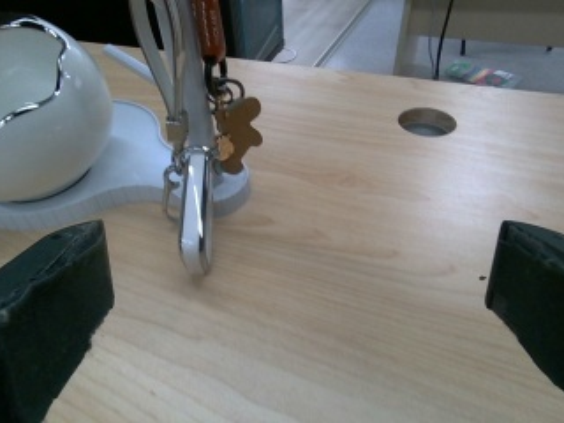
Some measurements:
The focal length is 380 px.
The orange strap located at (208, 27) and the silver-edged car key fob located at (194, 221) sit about 10.4 cm from each other.
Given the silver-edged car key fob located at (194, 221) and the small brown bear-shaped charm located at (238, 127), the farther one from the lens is the small brown bear-shaped charm.
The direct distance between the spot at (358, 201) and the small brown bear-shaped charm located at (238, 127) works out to 9.9 cm.
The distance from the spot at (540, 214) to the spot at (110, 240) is 29.0 cm.
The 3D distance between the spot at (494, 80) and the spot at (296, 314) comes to 191.1 cm.
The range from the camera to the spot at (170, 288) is 22.8 cm.
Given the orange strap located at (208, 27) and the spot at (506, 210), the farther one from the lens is the spot at (506, 210).
